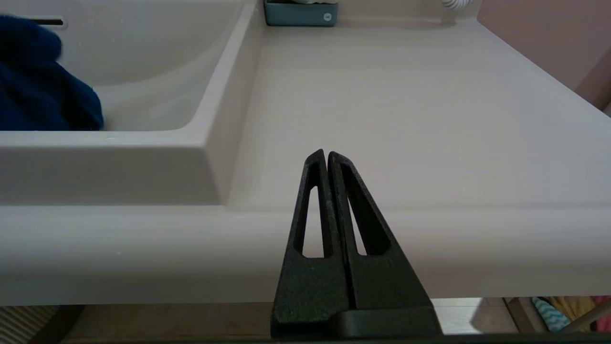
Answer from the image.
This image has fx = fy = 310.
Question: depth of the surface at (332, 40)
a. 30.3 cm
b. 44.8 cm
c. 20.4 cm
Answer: b.

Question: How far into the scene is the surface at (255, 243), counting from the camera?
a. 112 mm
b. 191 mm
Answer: b.

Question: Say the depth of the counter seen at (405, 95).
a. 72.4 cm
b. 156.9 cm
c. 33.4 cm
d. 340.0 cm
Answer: c.

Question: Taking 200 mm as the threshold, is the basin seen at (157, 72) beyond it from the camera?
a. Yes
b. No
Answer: a.

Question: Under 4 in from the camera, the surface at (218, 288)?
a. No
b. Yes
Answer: a.

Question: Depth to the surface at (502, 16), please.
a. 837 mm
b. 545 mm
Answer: b.

